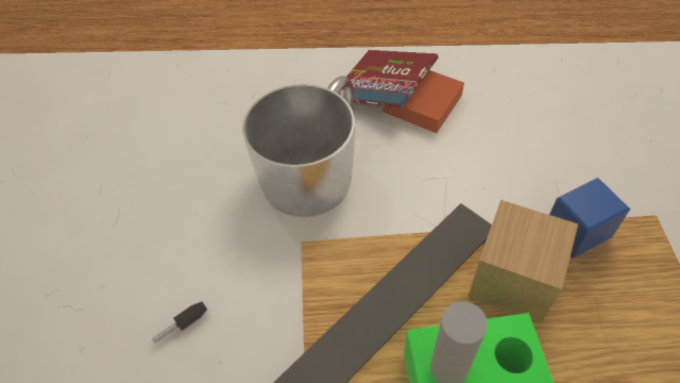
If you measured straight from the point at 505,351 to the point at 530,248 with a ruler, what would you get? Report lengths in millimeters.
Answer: 64
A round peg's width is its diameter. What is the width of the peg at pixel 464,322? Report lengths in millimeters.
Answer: 21
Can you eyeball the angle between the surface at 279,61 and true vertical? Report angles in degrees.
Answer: 90
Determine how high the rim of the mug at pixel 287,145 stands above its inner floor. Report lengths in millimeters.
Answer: 63
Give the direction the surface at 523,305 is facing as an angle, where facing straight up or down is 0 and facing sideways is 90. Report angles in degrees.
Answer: 90
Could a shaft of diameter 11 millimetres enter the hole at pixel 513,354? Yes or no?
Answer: yes
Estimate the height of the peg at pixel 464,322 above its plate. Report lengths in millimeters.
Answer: 62
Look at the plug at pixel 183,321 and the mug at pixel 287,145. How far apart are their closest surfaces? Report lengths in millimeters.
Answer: 89
